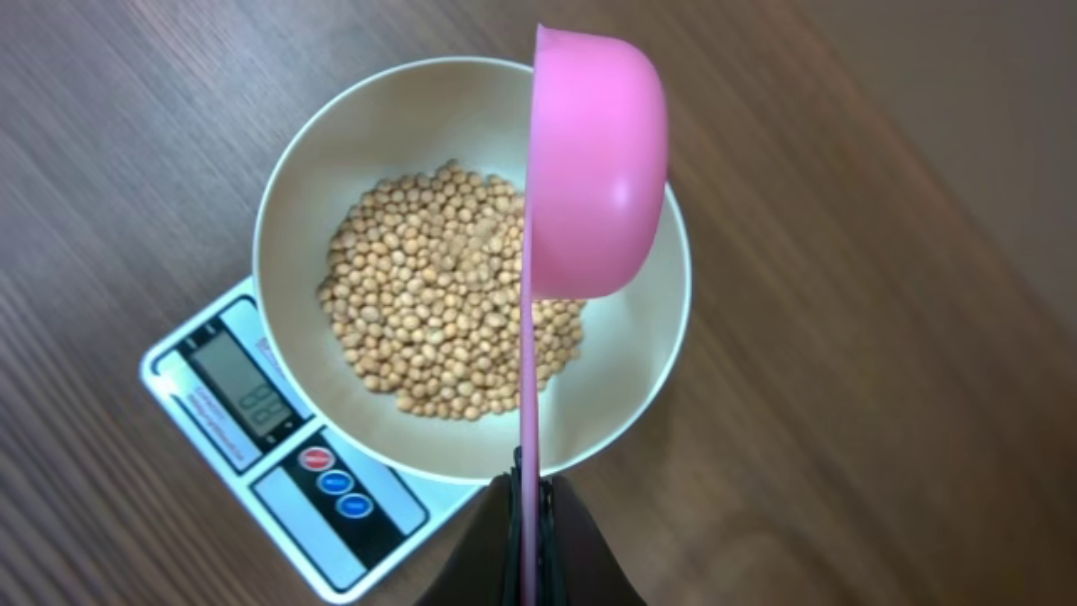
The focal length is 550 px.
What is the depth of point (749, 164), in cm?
37.0
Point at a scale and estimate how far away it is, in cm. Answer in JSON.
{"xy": [349, 512], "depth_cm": 25.6}
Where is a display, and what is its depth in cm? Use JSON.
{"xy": [222, 361], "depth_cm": 25.6}
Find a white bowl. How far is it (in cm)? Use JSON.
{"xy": [440, 110], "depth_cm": 24.1}
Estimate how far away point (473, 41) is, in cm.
33.8
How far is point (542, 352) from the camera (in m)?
0.26
